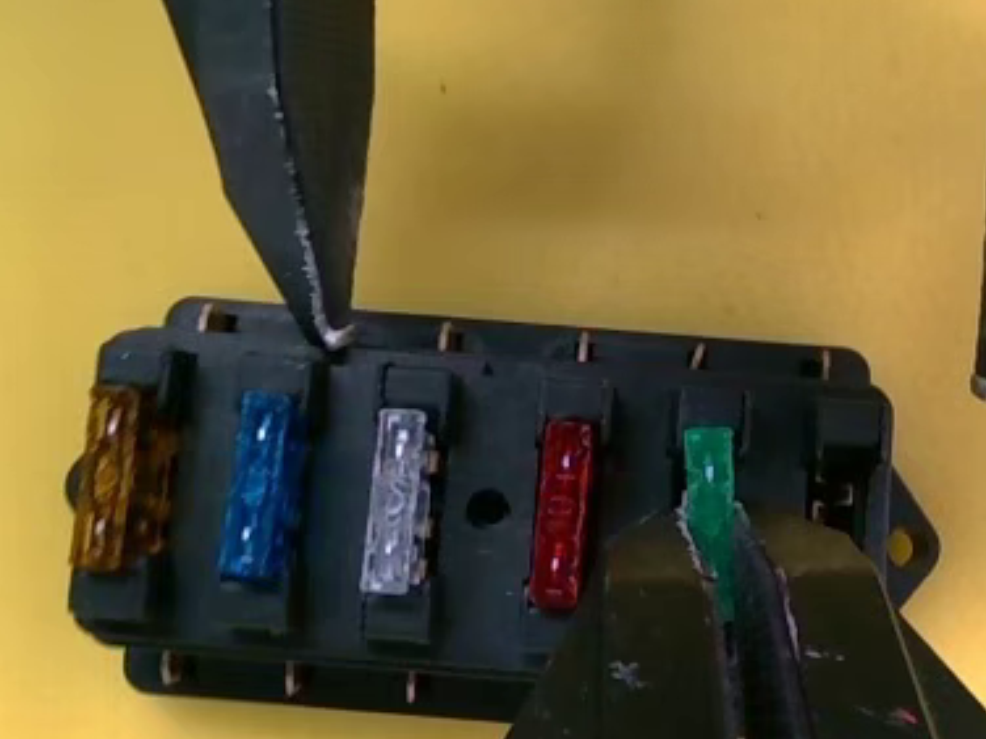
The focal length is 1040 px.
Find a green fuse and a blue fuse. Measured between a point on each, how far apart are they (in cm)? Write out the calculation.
Green fuse: pixel (704, 480), depth ≈ 10.8 cm
Blue fuse: pixel (266, 520), depth ≈ 11.1 cm
Offset across the image ≈ 4.7 cm
Depth offset = 11.1 - 10.8 = 0.3 cm
Straight-line distance = sqrt(offset across the image^2 + depth offset^2) = sqrt(4.7^2 + 0.3^2) = 4.7 cm
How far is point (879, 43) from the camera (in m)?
0.148
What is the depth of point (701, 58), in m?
0.147
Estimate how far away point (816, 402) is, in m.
0.122
